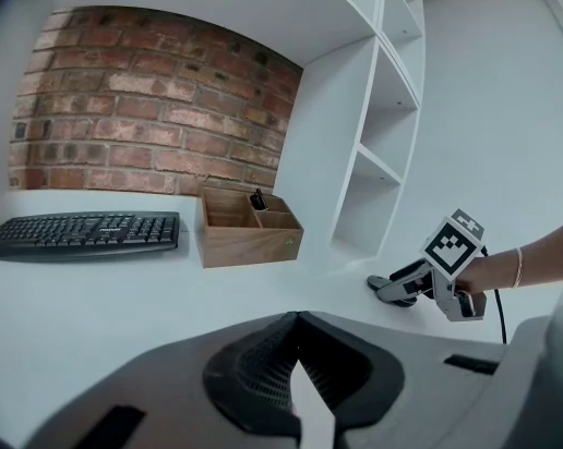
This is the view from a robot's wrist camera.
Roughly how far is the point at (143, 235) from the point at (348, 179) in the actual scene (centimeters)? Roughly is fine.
Approx. 35cm.
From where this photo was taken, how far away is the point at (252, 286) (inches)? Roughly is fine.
Approx. 9in.
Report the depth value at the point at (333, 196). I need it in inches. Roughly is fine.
Approx. 11in.
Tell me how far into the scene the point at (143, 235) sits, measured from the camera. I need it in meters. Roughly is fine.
Approx. 0.22m.
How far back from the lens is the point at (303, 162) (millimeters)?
Approx. 355mm.
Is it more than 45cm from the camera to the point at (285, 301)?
No.
